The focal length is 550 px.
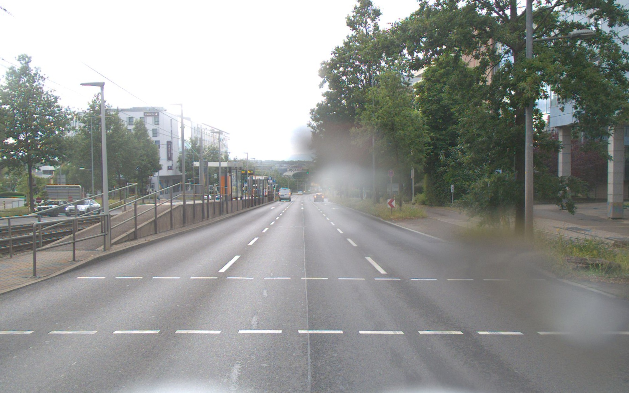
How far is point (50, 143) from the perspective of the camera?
4968 centimetres

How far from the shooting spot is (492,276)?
10.8 metres

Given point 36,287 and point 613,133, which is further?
point 613,133

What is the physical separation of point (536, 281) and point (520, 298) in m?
1.77

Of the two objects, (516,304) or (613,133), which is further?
(613,133)

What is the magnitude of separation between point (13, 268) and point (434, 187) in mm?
43062

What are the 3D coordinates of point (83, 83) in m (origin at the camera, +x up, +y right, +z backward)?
(2.75, -5.89, -14.06)

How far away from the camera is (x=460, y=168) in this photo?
157 feet

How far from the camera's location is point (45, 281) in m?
9.80

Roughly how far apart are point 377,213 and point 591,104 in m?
25.7

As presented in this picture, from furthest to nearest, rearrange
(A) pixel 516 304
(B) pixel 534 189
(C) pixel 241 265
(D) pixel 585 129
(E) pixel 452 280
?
1. (D) pixel 585 129
2. (B) pixel 534 189
3. (C) pixel 241 265
4. (E) pixel 452 280
5. (A) pixel 516 304

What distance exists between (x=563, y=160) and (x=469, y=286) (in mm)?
37306

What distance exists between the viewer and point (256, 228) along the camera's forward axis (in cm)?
2533

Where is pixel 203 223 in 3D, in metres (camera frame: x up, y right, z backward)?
(-1.28, -5.56, -27.68)

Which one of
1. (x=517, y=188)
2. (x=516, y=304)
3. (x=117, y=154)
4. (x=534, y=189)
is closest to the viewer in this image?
(x=516, y=304)

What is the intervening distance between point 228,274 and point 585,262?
23.6ft

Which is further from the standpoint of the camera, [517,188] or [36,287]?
[517,188]

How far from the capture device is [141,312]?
730 centimetres

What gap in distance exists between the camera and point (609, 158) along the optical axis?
14.1 m

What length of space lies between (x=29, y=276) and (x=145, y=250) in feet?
15.4

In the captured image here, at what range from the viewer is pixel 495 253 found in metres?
14.1

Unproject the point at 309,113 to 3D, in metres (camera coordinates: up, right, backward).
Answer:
(6.71, -0.46, -46.90)

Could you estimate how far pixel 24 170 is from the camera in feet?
178
